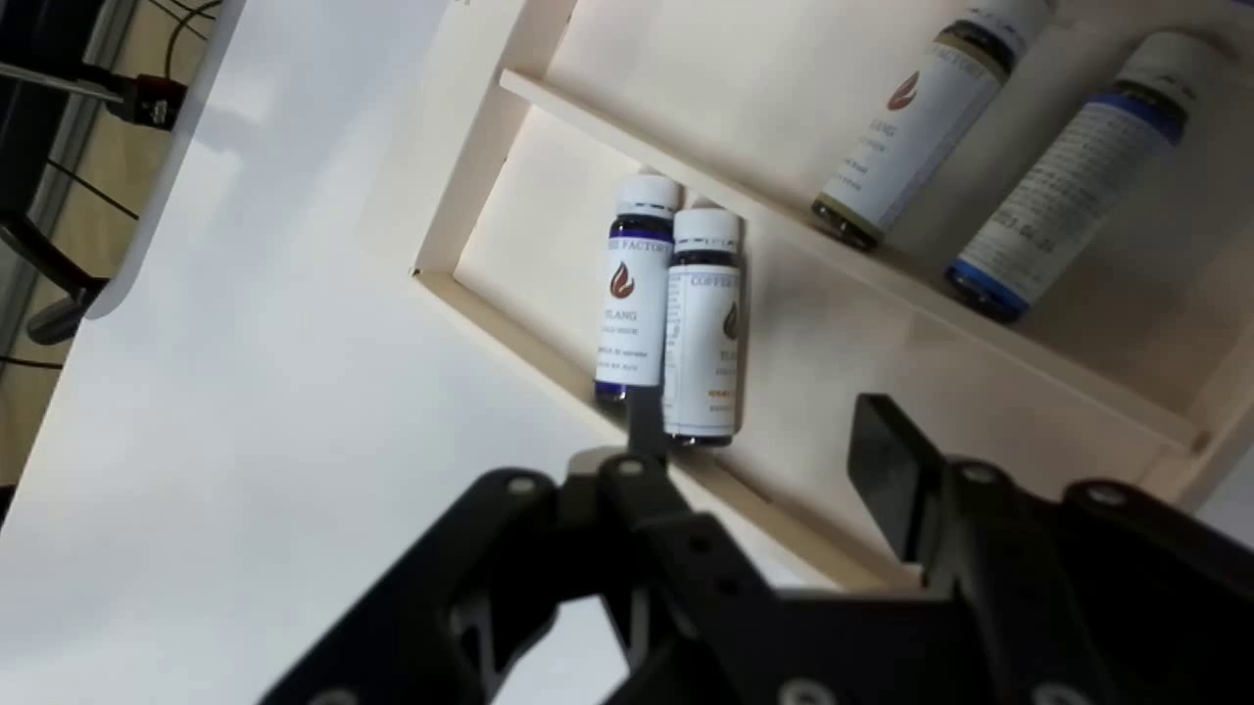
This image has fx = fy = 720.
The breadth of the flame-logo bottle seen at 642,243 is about 23 mm.
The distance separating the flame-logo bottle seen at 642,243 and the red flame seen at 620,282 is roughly 17 mm.
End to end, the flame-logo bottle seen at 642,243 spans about 83 mm.
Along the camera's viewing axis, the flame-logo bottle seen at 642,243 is 252 mm out.
